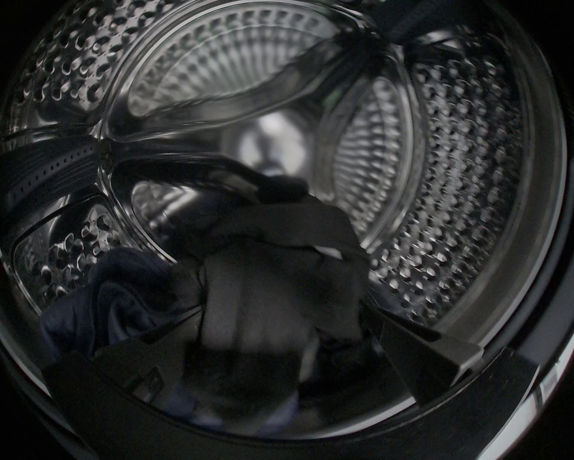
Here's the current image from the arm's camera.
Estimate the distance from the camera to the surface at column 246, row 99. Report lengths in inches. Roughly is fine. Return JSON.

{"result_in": 5}

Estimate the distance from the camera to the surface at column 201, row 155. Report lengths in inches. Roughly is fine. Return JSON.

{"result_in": 6}

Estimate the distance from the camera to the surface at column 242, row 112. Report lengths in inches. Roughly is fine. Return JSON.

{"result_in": 5}

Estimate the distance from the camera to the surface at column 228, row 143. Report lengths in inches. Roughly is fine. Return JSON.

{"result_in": 6}

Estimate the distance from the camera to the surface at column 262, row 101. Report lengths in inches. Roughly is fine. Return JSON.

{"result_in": 5}

